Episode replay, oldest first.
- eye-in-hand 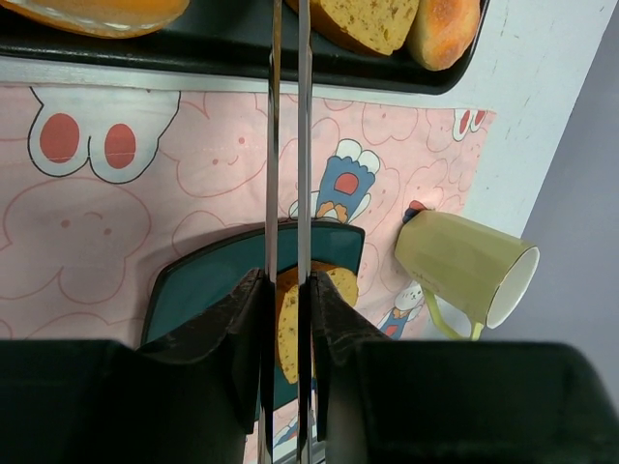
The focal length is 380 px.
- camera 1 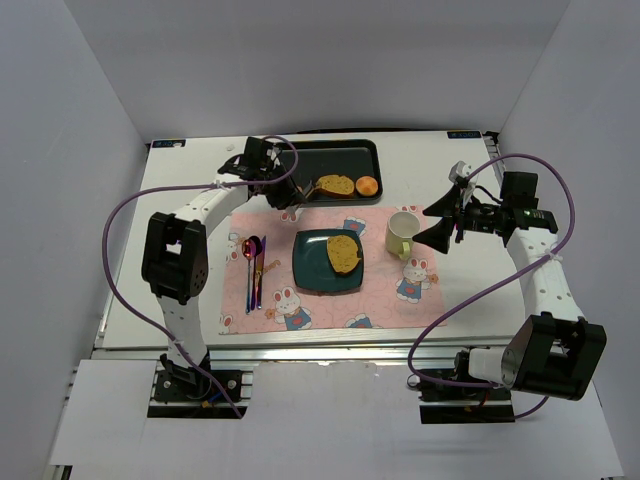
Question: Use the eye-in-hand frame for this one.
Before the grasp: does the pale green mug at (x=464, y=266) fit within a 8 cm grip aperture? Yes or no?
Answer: no

